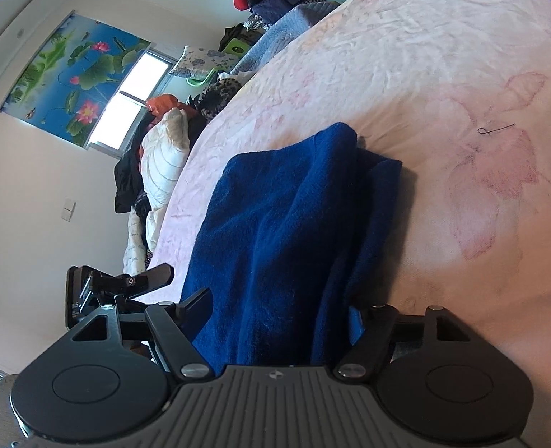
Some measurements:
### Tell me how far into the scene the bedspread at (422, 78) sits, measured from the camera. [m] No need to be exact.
The depth is 0.14 meters.

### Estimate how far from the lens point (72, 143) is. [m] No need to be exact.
About 1.71 meters from the camera.

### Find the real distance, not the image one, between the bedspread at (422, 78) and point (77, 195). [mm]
Straight line: 2397 millimeters.

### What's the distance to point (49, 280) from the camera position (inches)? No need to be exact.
It's 64 inches away.

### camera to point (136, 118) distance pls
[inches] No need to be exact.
80 inches from the camera.

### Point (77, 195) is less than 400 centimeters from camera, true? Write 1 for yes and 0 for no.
1

